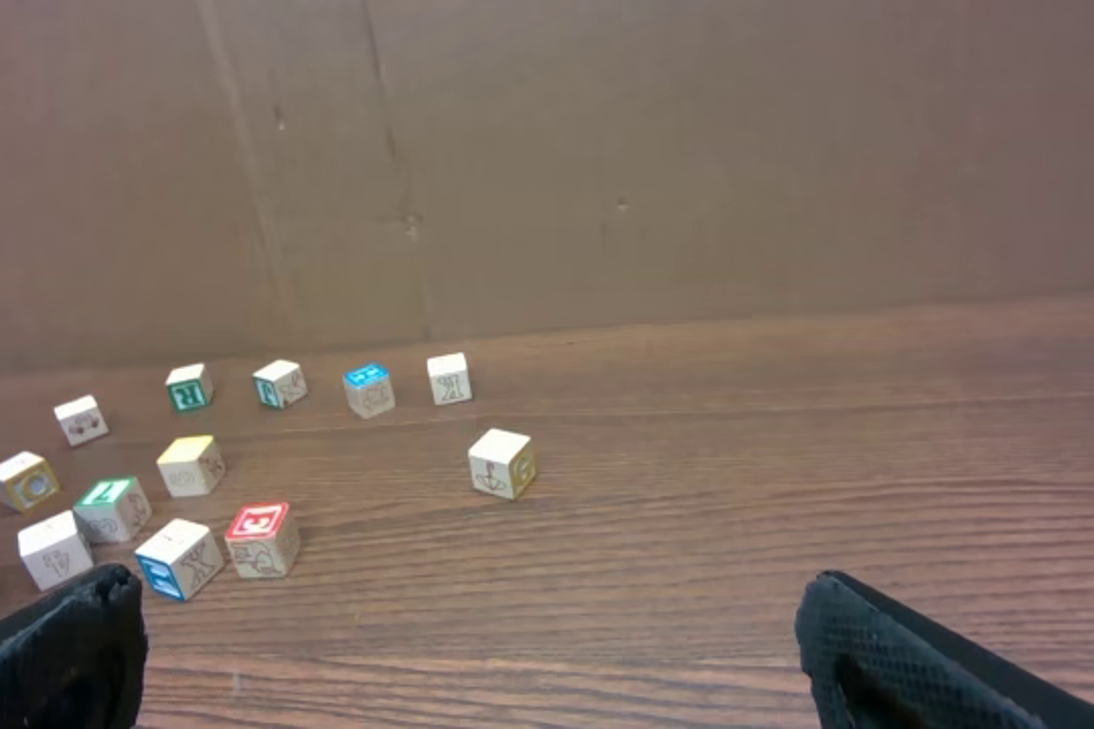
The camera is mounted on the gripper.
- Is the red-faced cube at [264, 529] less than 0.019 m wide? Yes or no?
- No
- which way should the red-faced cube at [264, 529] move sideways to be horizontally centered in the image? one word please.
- Right
